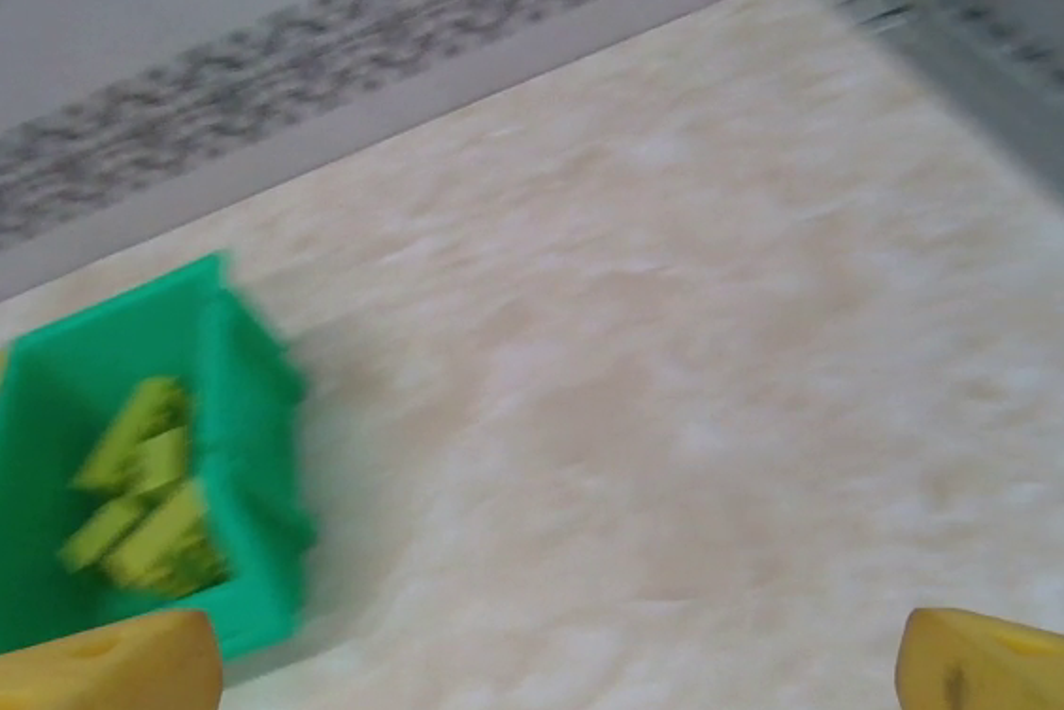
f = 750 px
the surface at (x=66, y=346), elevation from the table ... 71 millimeters
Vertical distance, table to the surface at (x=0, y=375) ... 81 millimeters
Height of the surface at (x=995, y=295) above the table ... 0 millimeters
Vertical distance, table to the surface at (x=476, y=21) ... 51 millimeters
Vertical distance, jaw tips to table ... 175 millimeters
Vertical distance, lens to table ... 267 millimeters
